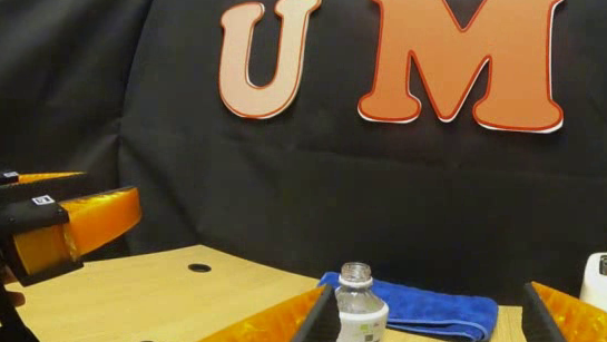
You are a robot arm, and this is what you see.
If I'm looking through this camera, how far away is point (574, 88)?

38.0cm

At what distance from the camera does point (383, 315) appear?

26.8cm

What's the spatial distance between point (433, 41) and point (332, 226)?

40.0cm

Could you estimate how far point (563, 223) is from the camera?

41.6cm

Depth comparison between point (332, 226) and point (405, 23): which is farther?

Point (332, 226)

How far is point (563, 223) to point (405, 23)?

44.0cm

